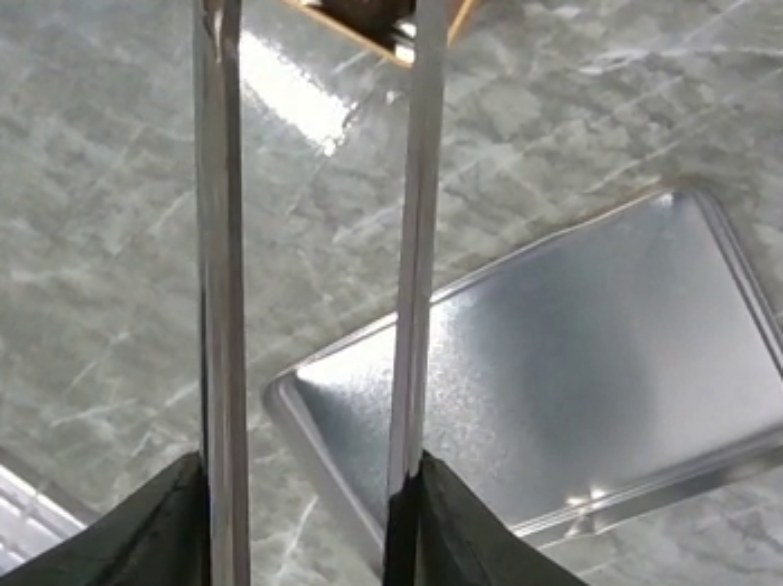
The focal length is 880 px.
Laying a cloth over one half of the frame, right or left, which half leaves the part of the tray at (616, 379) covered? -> Right
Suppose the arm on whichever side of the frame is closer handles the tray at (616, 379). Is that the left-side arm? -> No
